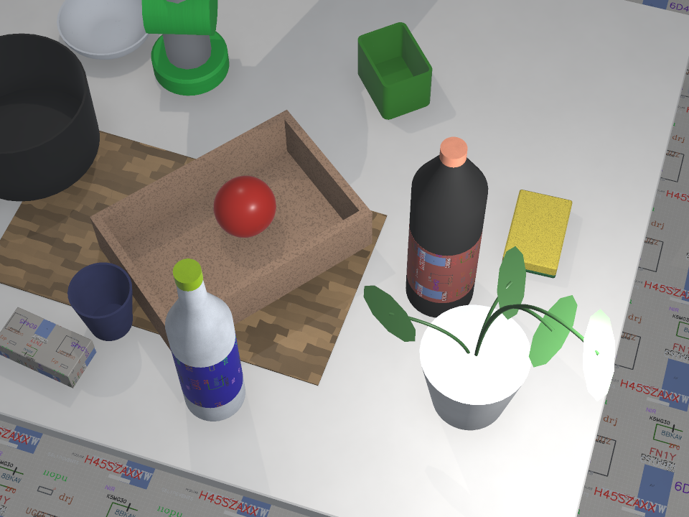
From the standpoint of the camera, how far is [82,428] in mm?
1606

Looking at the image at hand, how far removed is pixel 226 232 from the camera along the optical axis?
1.74 m

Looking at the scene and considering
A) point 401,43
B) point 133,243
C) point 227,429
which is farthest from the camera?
point 401,43

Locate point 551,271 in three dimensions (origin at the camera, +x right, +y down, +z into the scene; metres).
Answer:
(0.267, 0.017, 1.693)

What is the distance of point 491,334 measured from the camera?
153.3cm

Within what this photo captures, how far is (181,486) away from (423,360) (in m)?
1.15

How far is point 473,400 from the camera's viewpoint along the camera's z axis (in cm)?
149.1

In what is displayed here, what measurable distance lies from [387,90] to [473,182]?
358 millimetres

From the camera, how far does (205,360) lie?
146.6 cm

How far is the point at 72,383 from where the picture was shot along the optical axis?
1.62m

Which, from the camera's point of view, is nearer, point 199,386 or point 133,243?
point 199,386

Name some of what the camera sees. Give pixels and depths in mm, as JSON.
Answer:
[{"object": "bowl", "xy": [102, 27], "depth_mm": 1929}, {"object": "box", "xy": [46, 347], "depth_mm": 1625}]

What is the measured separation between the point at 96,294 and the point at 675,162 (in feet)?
5.45

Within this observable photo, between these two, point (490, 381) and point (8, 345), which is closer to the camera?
point (490, 381)

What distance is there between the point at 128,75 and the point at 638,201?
0.74 m

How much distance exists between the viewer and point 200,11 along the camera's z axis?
1.74 m

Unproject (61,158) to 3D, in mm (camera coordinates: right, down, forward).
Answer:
(-373, -132, 1728)

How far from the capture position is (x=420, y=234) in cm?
153.0
